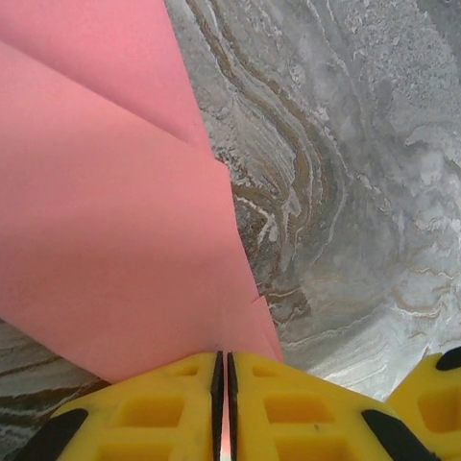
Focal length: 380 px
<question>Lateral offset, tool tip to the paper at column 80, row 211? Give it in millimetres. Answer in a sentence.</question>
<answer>Taken left-right from the claw, the paper at column 80, row 211 is located 26 millimetres left.</answer>
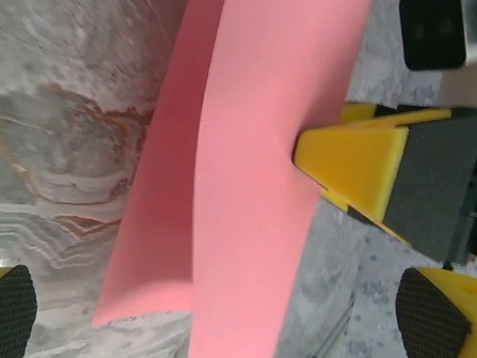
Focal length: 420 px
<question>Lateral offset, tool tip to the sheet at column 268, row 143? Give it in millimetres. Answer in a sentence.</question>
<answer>Taken left-right from the claw, the sheet at column 268, row 143 is located 21 millimetres right.</answer>
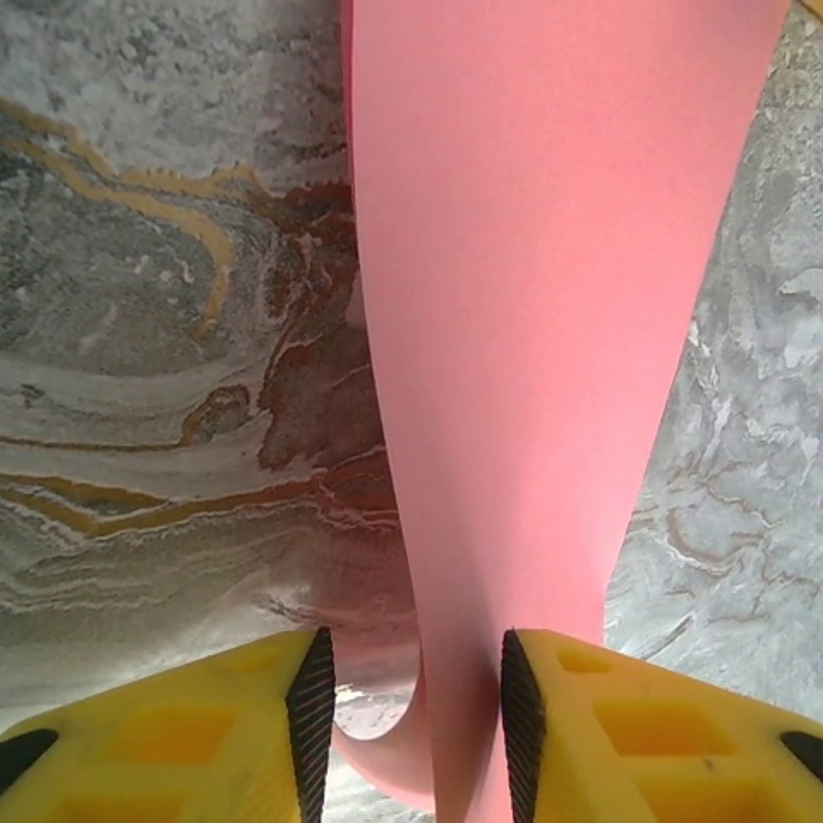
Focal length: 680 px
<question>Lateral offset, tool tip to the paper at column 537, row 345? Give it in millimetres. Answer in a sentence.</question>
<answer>Taken left-right from the claw, the paper at column 537, row 345 is located 21 millimetres right.</answer>
